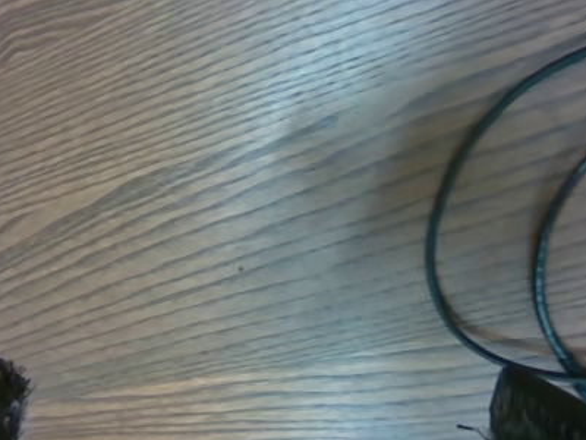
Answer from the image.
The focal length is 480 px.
which of pixel x=576, y=15 and pixel x=25, y=203 does the camera see from farther away
A: pixel x=576, y=15
B: pixel x=25, y=203
B

Give the depth of pixel x=197, y=47 relative to the camera.
A: 57.6 cm
B: 93.1 cm
C: 35.7 cm
D: 22.1 cm
D

What's the spatial distance between pixel x=569, y=72 and pixel x=197, y=47?
A: 50.4 cm
B: 28.4 cm
C: 89.7 cm
D: 16.0 cm
D

Camera-to-pixel x=569, y=72 range?
A: 19.5 cm
B: 12.2 cm
A

What is the distance between the camera and pixel x=331, y=31?
A: 20.8 cm
B: 64.8 cm
C: 36.7 cm
D: 114.5 cm
A

